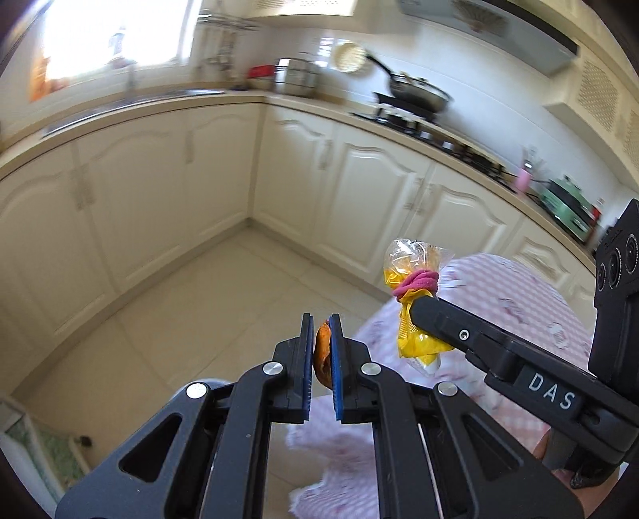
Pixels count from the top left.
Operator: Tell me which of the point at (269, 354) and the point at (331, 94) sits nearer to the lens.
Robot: The point at (269, 354).
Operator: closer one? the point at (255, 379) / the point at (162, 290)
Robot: The point at (255, 379).
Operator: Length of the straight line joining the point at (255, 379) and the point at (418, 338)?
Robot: 9.8 cm.
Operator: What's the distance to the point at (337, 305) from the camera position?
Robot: 116.6 cm.
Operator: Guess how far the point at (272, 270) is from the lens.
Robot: 123.8 cm.
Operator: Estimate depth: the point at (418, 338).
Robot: 13.1 cm.
